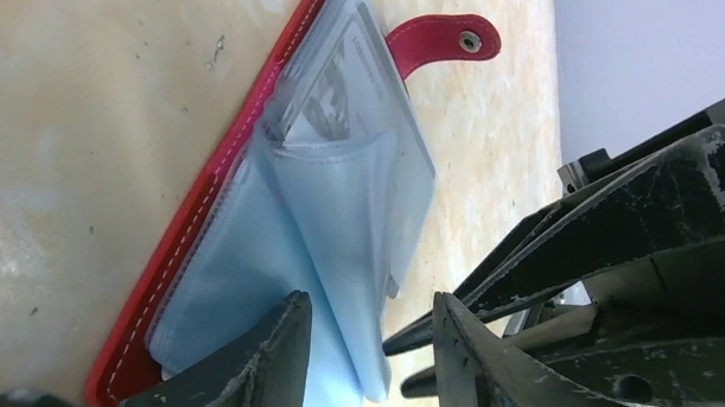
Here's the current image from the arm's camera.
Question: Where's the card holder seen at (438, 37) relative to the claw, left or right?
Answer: right

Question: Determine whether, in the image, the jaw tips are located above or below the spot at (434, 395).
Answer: above

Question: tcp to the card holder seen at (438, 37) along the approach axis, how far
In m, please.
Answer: about 0.127m

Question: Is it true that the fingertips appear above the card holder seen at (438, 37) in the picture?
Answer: no

